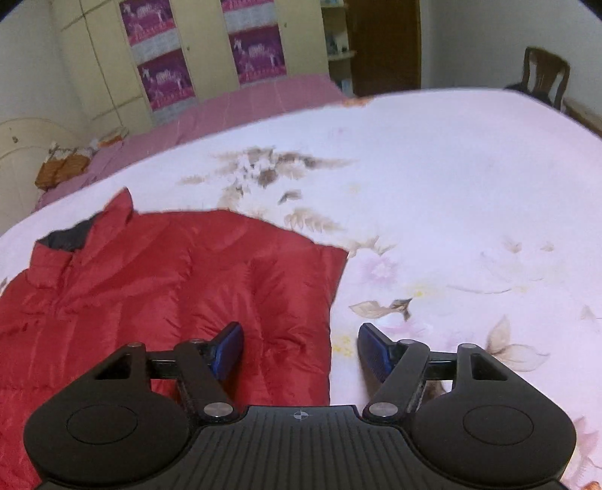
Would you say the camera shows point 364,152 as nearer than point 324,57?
Yes

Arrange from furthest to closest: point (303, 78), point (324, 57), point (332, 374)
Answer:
1. point (324, 57)
2. point (303, 78)
3. point (332, 374)

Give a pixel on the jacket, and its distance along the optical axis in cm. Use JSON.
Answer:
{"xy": [169, 271], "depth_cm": 20.6}

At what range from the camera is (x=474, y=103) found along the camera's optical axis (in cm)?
40.3

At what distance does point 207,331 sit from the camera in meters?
0.169

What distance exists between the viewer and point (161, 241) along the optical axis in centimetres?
23.3

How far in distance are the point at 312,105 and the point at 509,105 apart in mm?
903

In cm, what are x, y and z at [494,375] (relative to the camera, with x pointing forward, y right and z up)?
(6.7, 6.0, -3.5)

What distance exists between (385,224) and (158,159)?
37.9 cm

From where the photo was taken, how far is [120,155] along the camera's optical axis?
4.292 ft

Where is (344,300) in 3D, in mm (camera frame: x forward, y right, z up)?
(182, 27, -26)

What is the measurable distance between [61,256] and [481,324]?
1.354ft

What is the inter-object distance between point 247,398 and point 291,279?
0.250 feet

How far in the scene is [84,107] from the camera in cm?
152.0

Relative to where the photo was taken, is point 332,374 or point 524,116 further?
point 524,116

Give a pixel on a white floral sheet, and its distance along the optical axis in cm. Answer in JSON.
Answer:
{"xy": [432, 210], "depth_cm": 22.5}

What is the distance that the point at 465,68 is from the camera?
1.812 m

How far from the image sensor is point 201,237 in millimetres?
231

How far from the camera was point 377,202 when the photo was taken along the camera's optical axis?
242mm

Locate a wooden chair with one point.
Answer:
[545,75]
